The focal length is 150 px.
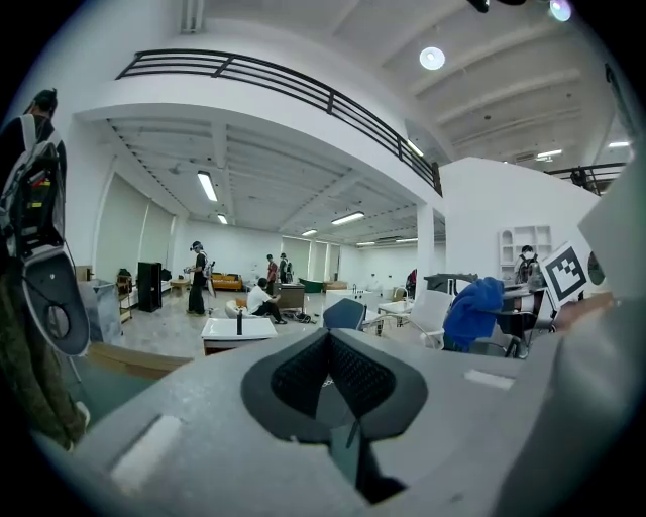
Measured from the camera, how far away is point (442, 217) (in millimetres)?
3017

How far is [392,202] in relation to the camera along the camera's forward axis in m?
3.147

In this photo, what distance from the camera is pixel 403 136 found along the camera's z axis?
2488 millimetres

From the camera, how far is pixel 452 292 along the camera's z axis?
1.688m

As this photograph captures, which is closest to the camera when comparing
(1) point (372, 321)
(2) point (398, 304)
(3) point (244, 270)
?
(1) point (372, 321)

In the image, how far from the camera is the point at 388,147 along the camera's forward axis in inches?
83.19

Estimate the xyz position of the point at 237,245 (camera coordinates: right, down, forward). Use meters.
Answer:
(-3.059, -0.363, 4.917)

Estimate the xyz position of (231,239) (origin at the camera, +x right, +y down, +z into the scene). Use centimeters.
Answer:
(-326.2, -57.4, 483.4)

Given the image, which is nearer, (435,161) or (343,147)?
(343,147)

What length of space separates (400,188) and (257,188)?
2768 mm

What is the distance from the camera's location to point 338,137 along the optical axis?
1451 millimetres

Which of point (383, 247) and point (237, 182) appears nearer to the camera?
point (237, 182)

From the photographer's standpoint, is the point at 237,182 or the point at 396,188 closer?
the point at 396,188

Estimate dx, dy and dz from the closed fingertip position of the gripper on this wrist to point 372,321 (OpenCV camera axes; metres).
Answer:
(0.566, 0.733, 1.596)

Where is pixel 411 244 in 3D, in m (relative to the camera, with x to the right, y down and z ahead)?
(3.085, -0.407, 5.035)

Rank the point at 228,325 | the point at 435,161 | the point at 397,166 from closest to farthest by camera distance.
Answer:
the point at 228,325 < the point at 397,166 < the point at 435,161

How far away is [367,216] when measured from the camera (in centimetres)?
424.9

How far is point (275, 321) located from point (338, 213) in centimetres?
324.1

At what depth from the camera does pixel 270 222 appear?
492.9cm

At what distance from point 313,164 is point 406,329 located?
8.344 ft

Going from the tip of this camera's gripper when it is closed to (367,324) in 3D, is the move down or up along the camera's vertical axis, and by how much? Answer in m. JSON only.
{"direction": "down", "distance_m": 0.749}

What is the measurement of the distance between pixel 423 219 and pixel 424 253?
2.152 ft

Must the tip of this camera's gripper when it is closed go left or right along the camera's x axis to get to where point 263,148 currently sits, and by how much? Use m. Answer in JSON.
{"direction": "left", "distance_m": 0.853}

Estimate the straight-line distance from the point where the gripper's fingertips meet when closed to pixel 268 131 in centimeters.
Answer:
182.3

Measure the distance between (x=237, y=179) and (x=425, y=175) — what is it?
401.4 cm

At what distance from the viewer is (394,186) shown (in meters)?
2.082

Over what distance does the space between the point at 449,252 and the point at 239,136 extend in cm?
442.8
